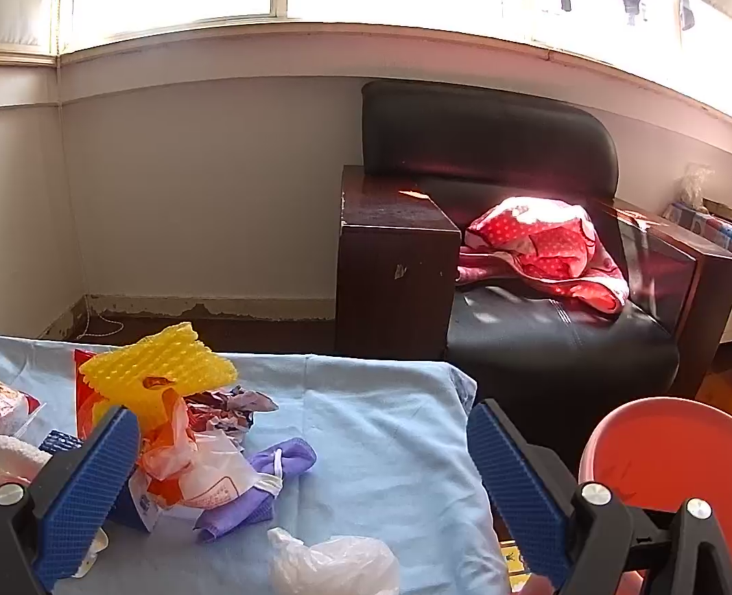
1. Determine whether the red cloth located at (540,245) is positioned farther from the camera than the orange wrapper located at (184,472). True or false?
true
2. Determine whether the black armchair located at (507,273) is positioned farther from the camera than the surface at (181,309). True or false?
false
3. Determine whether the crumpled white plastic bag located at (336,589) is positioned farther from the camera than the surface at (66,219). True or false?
false
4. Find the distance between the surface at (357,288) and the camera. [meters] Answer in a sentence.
The distance between the lens and the surface at (357,288) is 0.639 meters.
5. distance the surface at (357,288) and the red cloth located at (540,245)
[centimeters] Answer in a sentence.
The red cloth located at (540,245) lies at a distance from the surface at (357,288) of about 50.5 centimeters.
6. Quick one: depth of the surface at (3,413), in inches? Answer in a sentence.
Measured from the camera, the surface at (3,413) is 9.0 inches away.
